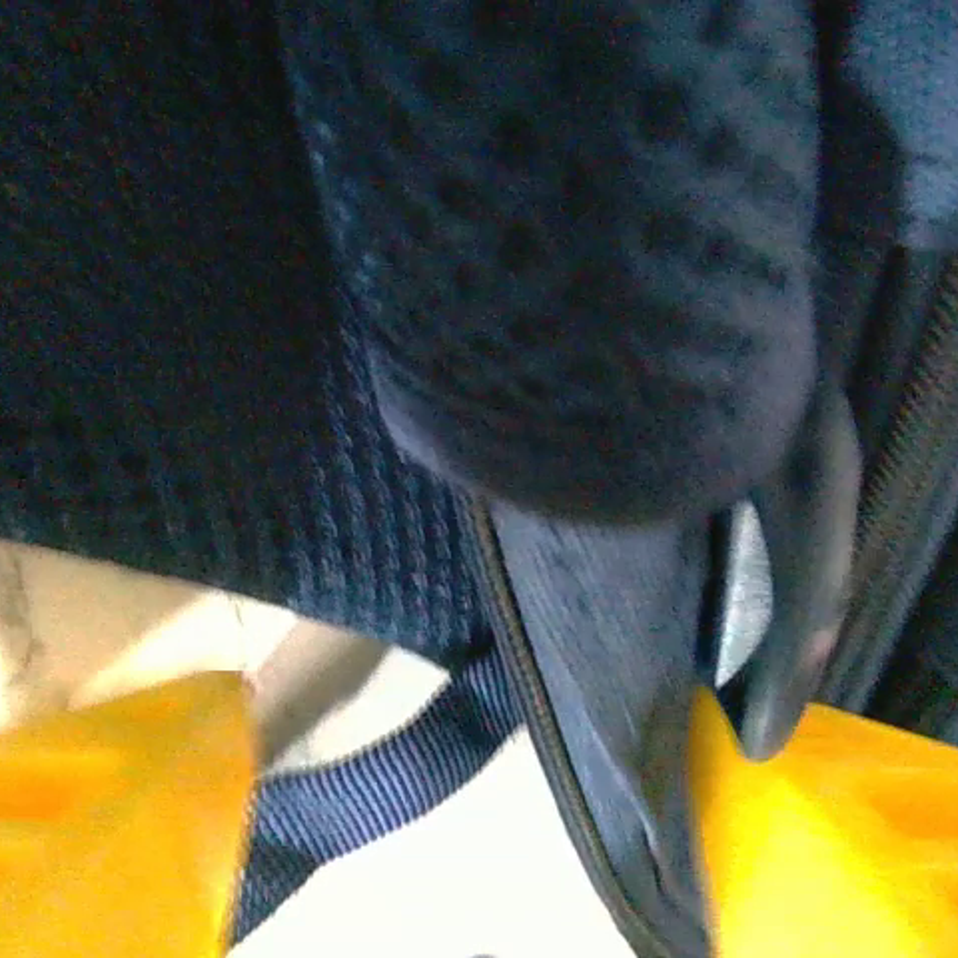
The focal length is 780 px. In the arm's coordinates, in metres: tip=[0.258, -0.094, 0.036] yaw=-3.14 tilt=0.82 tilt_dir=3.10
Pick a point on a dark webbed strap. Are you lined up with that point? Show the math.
Dark webbed strap: pixel (356, 809)
Where the gripper would land, going straight down: (470, 719)
Error right in the image ≈ -0.008 m
Error up in the image ≈ -0.024 m
Image right, in the arm's axes = (cos(yaw), sin(yaw)) = (cos(-3.14), sin(-3.14)) = (-1.000, -0.002)
Image up, in the arm's axes = (-sin(yaw), cos(yaw)) = (0.002, -1.000)
Move = error right × image right + error up × image up = -0.008 × (-1.000, -0.002) + (-0.024) × (0.002, -1.000) = (0.008, 0.024) m
Goal = tip + move = (0.258, -0.094) + (0.008, 0.024) = (0.266, -0.070) m
Distance to move = √(0.008² + 0.024²) = 0.025 m
Lined up (within 0.02 m)? 0.025 ≥ 0.02, so no
